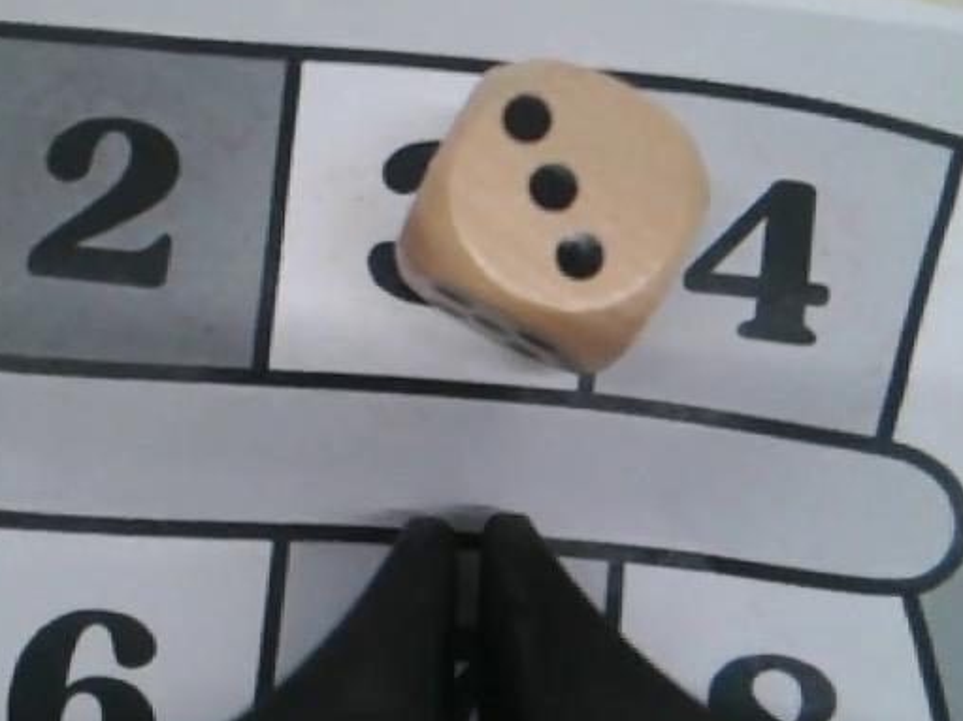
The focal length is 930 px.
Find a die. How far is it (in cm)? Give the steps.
Position in the image: (553, 209)
Endpoints: (439, 146), (675, 272)
Span in pixels = sqrt((675 - 439)**2 + (272 - 146)**2) = 268 px
Real span ~ 3.0 cm
Distance = focal length * real span / span in pixels = 930 * 3.0 / 268 = 10.4 cm
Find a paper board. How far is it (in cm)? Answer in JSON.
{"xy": [121, 448], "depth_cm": 12.7}
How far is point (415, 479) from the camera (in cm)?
12.8
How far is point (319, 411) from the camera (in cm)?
12.8
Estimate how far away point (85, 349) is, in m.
0.13
